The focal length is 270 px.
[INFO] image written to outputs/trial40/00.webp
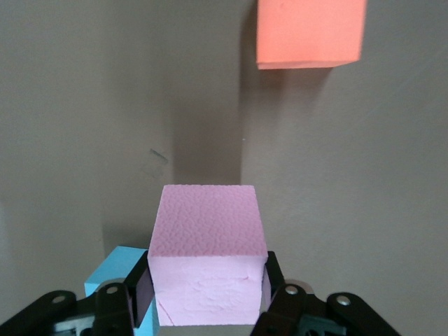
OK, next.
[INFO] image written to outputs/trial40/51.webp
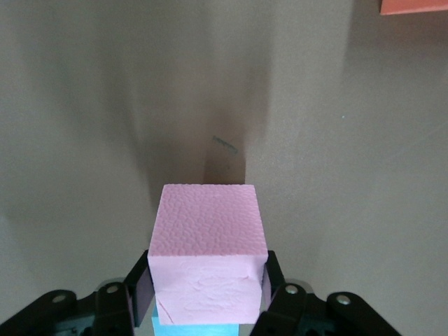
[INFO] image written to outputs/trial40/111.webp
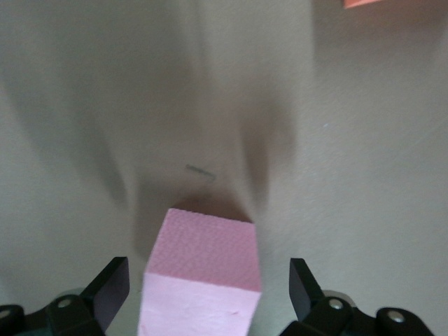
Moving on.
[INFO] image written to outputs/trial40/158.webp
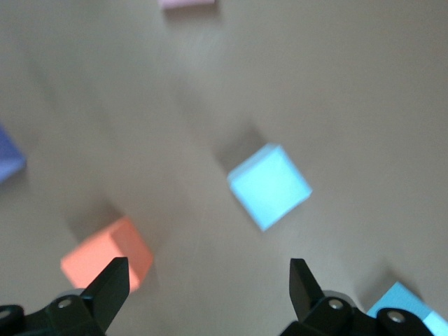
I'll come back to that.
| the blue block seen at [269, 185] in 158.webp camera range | 11 inches |
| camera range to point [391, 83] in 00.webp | 8 inches |
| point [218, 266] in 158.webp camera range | 13 inches |
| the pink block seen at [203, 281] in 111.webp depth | 5 inches |
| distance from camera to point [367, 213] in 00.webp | 10 inches |
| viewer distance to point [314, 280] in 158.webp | 5 inches |
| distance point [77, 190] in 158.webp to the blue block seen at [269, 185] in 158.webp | 9 inches |
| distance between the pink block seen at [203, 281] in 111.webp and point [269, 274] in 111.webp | 4 inches |
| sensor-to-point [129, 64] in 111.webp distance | 6 inches |
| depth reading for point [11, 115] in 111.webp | 6 inches |
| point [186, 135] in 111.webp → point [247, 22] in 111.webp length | 3 inches |
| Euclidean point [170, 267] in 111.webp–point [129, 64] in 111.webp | 4 inches |
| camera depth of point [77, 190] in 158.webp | 13 inches |
